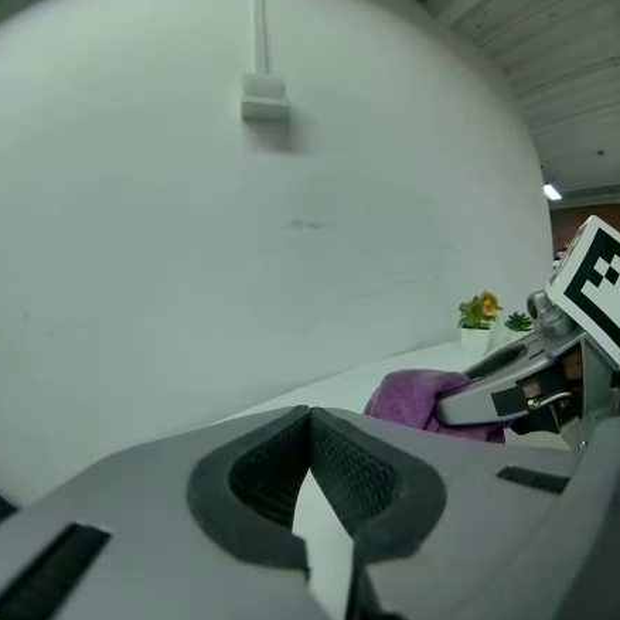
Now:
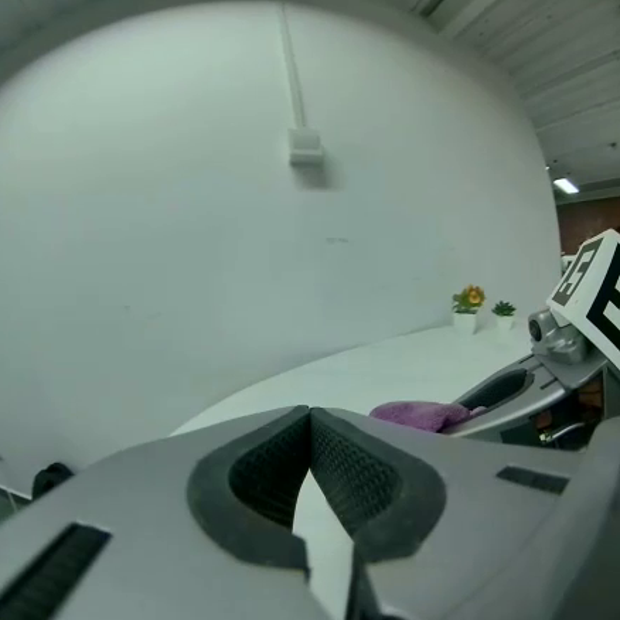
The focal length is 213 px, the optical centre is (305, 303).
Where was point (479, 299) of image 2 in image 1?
[493, 310]
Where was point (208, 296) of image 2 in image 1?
[116, 304]
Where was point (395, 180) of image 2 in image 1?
[386, 153]
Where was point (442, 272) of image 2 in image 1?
[442, 274]
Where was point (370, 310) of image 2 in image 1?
[350, 325]
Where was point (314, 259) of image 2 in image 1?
[271, 251]
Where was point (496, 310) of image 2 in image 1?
[510, 324]
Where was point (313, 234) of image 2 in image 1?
[270, 214]
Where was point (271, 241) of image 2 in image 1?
[205, 223]
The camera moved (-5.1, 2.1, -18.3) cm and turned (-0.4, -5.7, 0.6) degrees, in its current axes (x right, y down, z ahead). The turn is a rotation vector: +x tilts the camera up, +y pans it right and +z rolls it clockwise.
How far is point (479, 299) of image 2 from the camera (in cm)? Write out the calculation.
In image 1: (493, 310)
Lens distortion: too large to triangulate
Depth: about 52.3 cm
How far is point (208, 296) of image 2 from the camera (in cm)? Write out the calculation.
In image 1: (116, 304)
Lens distortion: too large to triangulate
Depth: about 51.2 cm
